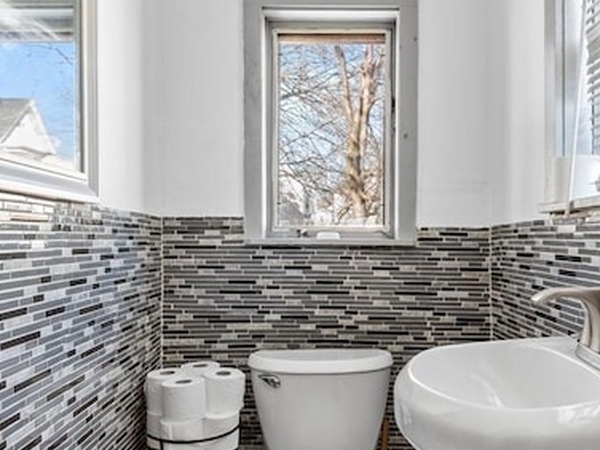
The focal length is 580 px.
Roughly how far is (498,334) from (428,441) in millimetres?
1143

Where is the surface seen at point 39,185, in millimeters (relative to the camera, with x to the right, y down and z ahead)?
(-493, -74, 1124)

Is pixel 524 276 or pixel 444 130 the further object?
pixel 444 130

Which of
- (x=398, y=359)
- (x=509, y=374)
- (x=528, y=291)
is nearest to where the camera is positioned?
(x=509, y=374)

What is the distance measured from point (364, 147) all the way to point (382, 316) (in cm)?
60

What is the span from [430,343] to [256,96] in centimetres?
101

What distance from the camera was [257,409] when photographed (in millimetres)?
1749

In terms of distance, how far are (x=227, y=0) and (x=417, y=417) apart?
5.24 feet

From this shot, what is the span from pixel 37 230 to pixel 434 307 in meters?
1.25

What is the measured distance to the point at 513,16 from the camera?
1.70m

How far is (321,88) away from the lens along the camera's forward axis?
2074mm

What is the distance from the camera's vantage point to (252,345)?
1929 mm

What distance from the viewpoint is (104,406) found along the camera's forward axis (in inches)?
57.5

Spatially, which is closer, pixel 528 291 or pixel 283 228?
pixel 528 291

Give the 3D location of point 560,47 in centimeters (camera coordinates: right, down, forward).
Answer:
(66, -45, 145)

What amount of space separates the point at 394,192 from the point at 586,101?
2.39 ft

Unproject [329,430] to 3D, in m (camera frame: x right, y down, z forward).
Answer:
(0.09, 0.60, 1.68)

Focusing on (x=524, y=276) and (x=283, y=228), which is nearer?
(x=524, y=276)

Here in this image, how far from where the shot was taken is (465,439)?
74 centimetres

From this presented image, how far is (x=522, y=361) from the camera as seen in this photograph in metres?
1.07

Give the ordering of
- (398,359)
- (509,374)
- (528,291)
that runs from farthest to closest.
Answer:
1. (398,359)
2. (528,291)
3. (509,374)

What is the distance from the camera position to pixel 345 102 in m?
2.07

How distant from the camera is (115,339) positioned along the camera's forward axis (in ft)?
5.09
